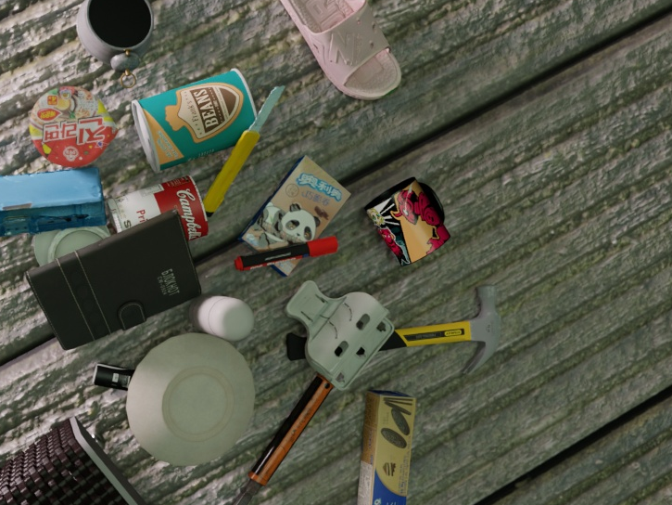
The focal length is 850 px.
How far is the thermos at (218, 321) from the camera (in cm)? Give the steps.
Edges: (191, 305), (253, 327)
Actual span parallel to the image plane ≈ 8.6 cm
Span in pixels = √((253 − 191)² + (327 − 305)²) = 66 px
Distance = focal length × actual span / span in pixels = 850 × 8.6 / 66 = 110.8 cm
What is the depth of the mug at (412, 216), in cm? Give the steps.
Edges: (390, 188), (431, 253)
Actual span parallel to the image plane ≈ 11.0 cm
Span in pixels = √((431 − 390)² + (253 − 188)²) = 77 px
Distance = focal length × actual span / span in pixels = 850 × 11.0 / 77 = 121.4 cm
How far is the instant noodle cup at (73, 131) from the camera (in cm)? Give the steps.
Edges: (28, 129), (118, 129)
Actual span parallel to the image plane ≈ 11.7 cm
Span in pixels = 118 − 28 = 90 px
Distance = focal length × actual span / span in pixels = 850 × 11.7 / 90 = 110.5 cm
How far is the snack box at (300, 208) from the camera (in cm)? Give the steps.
Edges: (337, 181), (271, 267)
Actual span parallel to the image plane ≈ 15.3 cm
Span in pixels = √((337 − 271)² + (267 − 181)²) = 108 px
Distance = focal length × actual span / span in pixels = 850 × 15.3 / 108 = 120.4 cm
